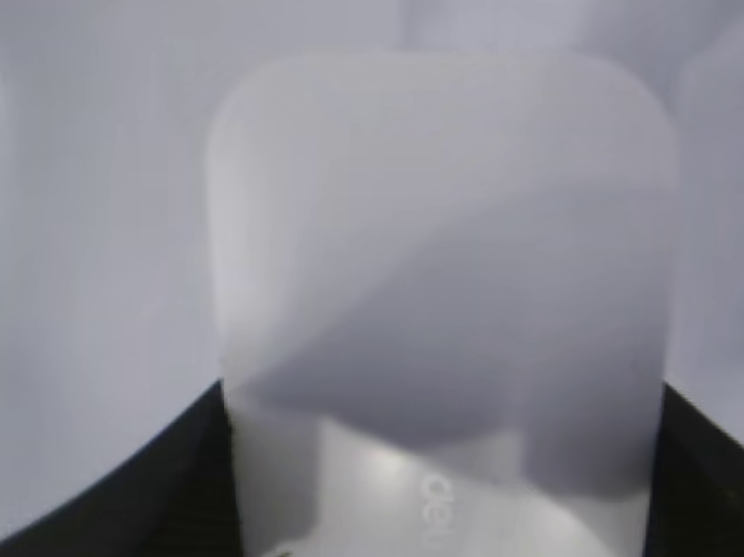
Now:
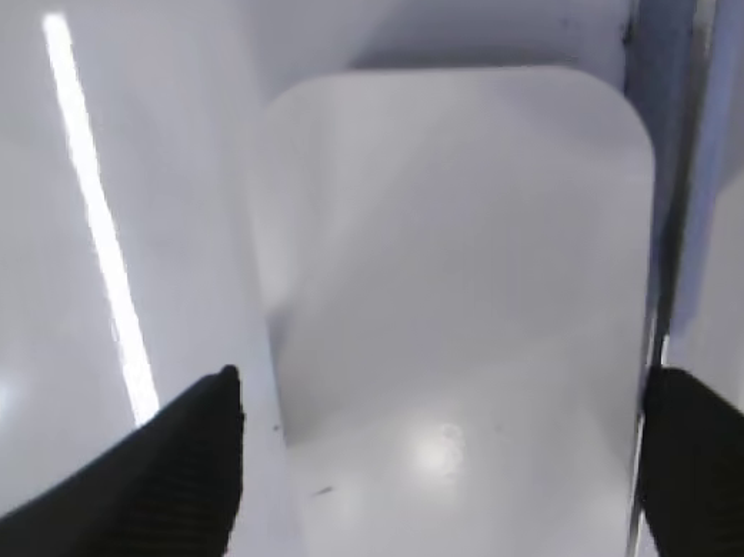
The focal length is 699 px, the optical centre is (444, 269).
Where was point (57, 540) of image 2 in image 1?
on the gripper
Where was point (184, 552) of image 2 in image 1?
on the gripper
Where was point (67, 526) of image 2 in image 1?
on the gripper
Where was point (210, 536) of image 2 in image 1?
on the gripper
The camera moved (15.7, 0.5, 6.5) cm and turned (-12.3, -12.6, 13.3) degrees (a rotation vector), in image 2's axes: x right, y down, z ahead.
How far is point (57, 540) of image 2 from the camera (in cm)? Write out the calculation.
In image 1: it moves with the camera, so can't triangulate
Estimated depth: about 7.0 cm
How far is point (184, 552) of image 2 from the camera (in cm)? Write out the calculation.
In image 1: it moves with the camera, so can't triangulate
Estimated depth: about 8.9 cm
